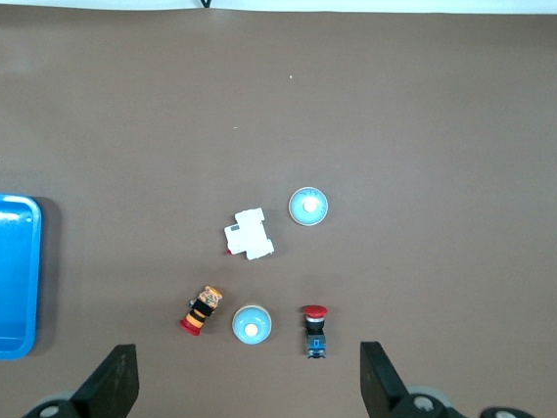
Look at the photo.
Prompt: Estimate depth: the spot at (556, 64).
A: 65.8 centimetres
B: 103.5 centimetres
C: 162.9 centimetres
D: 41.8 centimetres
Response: A

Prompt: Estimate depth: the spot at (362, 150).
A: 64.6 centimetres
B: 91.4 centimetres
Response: A

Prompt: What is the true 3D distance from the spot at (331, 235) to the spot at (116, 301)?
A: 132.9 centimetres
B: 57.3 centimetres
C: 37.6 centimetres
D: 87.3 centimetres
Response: C

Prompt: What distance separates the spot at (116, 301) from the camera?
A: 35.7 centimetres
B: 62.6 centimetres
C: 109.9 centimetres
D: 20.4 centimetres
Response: B

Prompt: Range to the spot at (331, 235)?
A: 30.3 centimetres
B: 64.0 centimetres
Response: B

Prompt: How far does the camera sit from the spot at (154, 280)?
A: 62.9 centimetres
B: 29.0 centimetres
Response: A

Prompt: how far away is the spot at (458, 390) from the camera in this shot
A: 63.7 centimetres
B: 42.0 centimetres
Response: A

